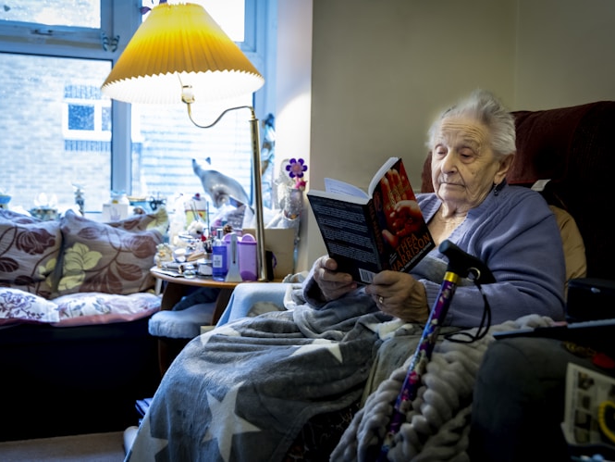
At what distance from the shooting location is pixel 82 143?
312 centimetres

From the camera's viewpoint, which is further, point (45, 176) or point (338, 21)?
point (45, 176)

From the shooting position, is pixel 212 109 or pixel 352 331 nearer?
pixel 352 331

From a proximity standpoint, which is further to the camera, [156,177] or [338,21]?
[156,177]

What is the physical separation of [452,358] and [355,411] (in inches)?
12.3

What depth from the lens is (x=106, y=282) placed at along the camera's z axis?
9.01ft

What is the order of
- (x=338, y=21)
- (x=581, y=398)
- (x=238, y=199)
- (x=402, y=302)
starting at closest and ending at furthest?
(x=581, y=398)
(x=402, y=302)
(x=338, y=21)
(x=238, y=199)

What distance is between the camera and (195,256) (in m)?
2.48

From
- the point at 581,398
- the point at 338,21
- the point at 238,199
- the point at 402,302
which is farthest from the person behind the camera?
the point at 238,199

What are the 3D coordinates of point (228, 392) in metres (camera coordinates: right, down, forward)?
(-0.15, 0.32, 1.23)

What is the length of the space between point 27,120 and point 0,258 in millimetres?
800

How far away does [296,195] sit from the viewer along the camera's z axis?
237 centimetres

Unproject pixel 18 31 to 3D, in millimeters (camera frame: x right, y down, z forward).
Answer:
(-1388, -953, 3014)

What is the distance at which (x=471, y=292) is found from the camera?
4.25 ft

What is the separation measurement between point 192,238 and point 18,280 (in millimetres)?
754

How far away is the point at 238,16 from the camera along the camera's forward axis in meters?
3.28

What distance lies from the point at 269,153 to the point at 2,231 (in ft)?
4.08

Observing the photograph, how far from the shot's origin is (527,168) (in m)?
1.65

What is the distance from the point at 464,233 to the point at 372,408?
58cm

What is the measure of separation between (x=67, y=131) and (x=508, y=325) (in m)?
2.62

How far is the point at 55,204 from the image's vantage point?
3020 millimetres

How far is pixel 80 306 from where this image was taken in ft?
8.21

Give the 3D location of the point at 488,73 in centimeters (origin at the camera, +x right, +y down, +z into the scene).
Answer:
(70, -61, 244)
